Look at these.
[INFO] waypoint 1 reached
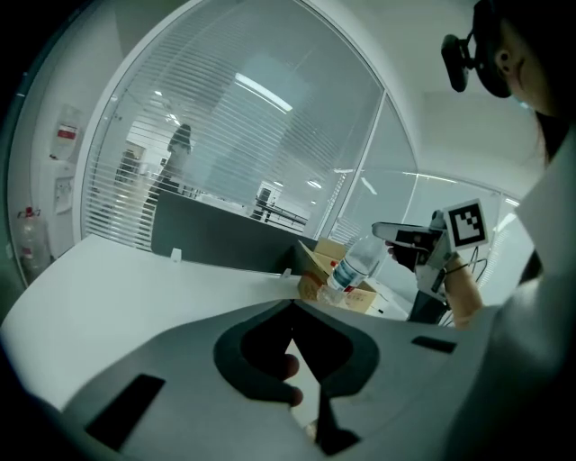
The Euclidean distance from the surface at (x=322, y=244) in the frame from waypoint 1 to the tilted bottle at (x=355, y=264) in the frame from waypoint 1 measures 16.9 inches.
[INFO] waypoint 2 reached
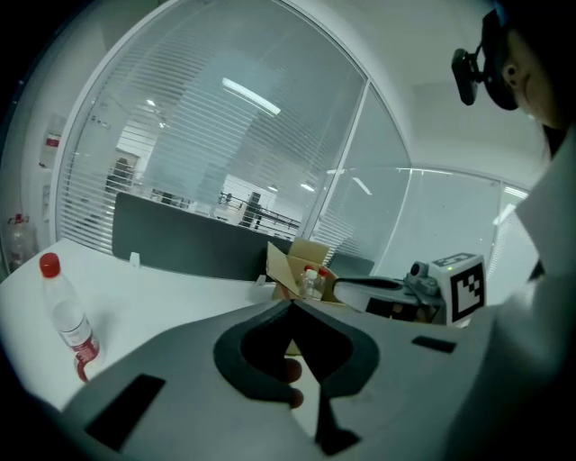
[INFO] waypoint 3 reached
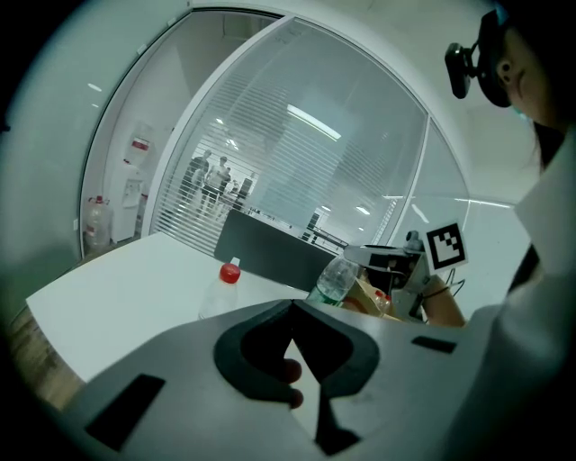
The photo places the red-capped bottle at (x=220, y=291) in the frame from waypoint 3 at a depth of 7.4 inches.
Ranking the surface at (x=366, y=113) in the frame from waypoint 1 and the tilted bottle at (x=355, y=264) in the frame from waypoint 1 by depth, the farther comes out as the surface at (x=366, y=113) in the frame from waypoint 1.
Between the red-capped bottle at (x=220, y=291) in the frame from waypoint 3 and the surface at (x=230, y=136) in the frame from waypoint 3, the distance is 25.2 inches.
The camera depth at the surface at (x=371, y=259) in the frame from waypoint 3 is 7.6 inches.
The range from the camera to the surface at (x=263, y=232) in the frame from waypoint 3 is 22.9 inches.
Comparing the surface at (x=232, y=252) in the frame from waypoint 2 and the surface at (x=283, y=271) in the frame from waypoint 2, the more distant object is the surface at (x=232, y=252) in the frame from waypoint 2.
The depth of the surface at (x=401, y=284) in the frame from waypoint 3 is 6.8 inches.
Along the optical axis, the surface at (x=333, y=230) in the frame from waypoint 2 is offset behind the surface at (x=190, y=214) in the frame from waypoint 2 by 17.5 inches.
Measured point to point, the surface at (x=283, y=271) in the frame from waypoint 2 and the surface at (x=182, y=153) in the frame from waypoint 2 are 21.8 inches apart.
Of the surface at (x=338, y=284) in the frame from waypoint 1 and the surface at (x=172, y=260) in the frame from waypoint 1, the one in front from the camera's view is the surface at (x=338, y=284) in the frame from waypoint 1.
